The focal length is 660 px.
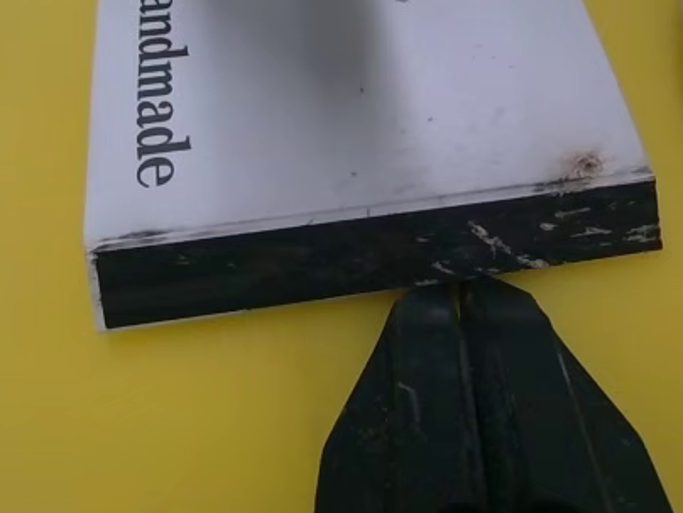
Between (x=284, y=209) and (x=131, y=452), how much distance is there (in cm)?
3.9

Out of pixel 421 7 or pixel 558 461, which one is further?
pixel 421 7

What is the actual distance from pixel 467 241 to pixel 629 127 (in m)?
0.03

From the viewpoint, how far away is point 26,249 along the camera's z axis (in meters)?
0.10

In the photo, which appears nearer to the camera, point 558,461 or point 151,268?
point 558,461

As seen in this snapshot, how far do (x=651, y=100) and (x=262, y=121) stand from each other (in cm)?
6.5

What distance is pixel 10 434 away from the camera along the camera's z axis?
92 millimetres

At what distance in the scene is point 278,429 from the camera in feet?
0.29

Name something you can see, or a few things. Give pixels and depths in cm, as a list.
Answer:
- black striking strip (369, 258): 9.6 cm

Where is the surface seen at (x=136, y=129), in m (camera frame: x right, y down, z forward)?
(-0.032, -0.020, 0.105)

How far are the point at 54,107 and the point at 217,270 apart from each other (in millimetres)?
46

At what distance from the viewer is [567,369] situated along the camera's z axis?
7.3 centimetres

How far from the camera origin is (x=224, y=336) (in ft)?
0.32

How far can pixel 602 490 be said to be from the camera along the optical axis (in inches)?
2.35

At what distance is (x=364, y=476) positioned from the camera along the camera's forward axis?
0.06 m

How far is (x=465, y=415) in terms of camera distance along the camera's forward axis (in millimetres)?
67

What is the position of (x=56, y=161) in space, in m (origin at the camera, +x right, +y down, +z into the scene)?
(-0.046, -0.016, 0.111)

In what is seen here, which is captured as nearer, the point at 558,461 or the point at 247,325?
the point at 558,461
